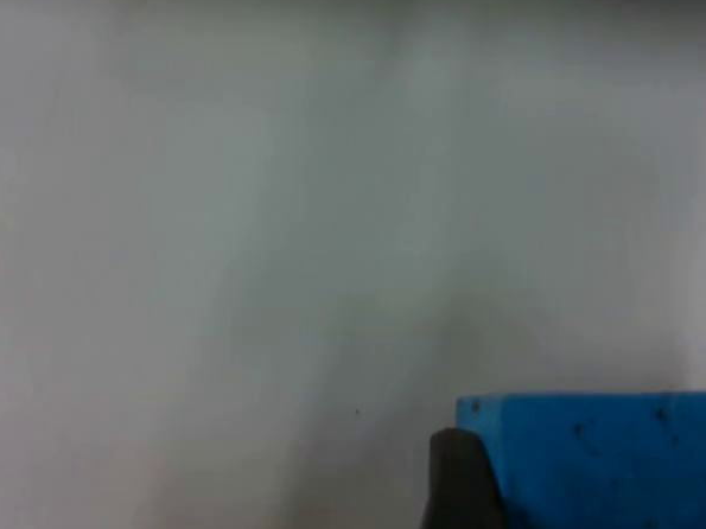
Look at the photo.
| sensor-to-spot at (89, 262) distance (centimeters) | 18.6 |
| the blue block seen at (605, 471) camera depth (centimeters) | 9.9 |
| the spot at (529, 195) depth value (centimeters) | 18.6 |
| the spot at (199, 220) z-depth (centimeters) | 18.9 |
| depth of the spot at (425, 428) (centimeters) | 16.4 |
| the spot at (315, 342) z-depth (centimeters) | 17.4 |
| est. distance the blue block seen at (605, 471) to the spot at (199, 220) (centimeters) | 12.3 |
